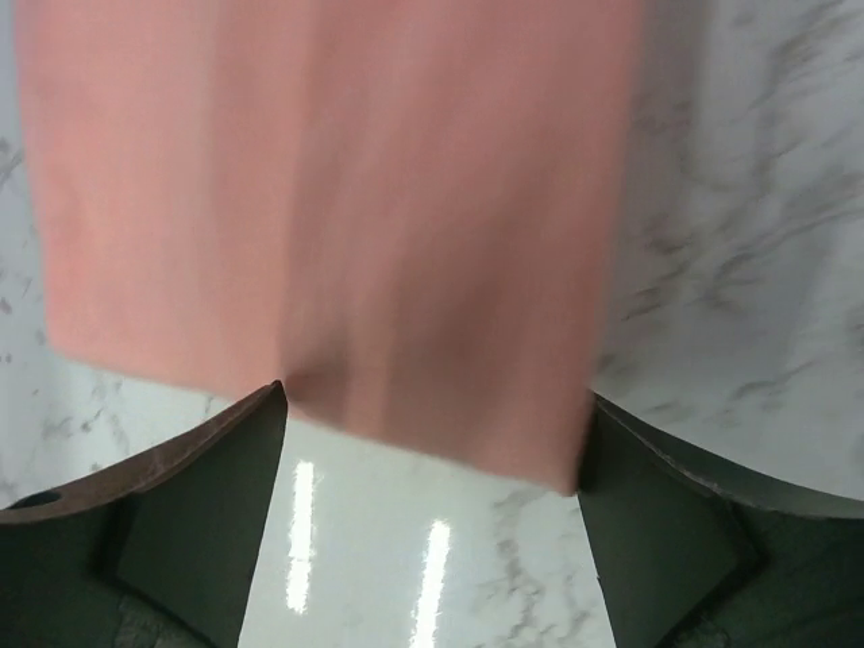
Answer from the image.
Operator: What distance along the pointing axis separates the jaws from the salmon-pink t-shirt at (x=324, y=203)? Give it in inches. Tell me briefly.
Robot: Looks like 2.1 in.
Operator: hand lined up w/ the salmon-pink t-shirt at (x=324, y=203) to within 1 in?
Robot: No
